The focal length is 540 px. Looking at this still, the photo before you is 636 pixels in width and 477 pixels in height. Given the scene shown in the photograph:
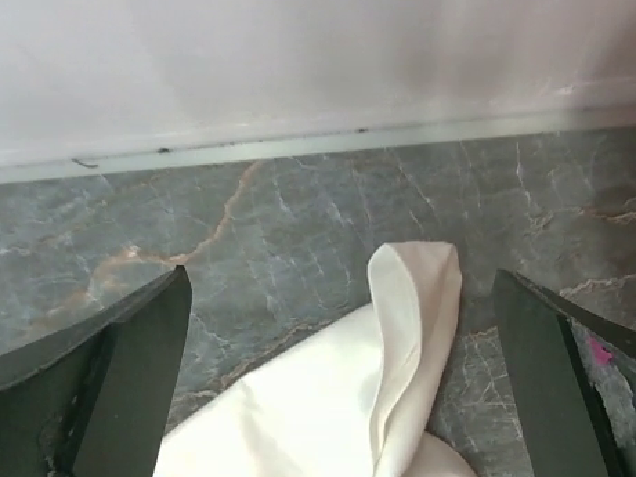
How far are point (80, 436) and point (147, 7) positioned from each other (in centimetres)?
14.1

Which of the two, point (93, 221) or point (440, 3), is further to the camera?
point (93, 221)

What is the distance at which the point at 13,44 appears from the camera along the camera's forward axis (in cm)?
19.9

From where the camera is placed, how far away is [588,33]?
19.6cm

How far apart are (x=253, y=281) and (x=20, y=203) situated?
138mm

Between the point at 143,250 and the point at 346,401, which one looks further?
the point at 143,250

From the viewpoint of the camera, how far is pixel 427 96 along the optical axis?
0.794 feet

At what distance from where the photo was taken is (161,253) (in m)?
0.269

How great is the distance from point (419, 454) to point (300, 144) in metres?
0.150

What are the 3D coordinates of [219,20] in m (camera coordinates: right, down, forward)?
(-0.034, -0.076, 0.186)

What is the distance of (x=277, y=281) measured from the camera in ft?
0.833

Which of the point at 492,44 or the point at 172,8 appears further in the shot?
the point at 492,44

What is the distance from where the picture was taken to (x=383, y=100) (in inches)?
9.62

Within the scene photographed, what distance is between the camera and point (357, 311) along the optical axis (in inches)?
9.43

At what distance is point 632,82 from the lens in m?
0.228

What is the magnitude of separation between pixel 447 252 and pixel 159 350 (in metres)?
0.133

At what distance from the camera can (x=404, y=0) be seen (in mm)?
177

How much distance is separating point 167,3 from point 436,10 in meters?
0.091

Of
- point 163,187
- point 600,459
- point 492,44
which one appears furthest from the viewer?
point 163,187

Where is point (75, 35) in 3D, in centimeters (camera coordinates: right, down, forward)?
(-8.7, -7.3, 19.4)

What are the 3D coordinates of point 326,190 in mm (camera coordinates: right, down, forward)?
(5, -23, 259)

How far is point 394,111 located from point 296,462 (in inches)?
6.40

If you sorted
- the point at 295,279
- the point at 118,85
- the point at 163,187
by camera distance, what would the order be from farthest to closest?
1. the point at 163,187
2. the point at 295,279
3. the point at 118,85
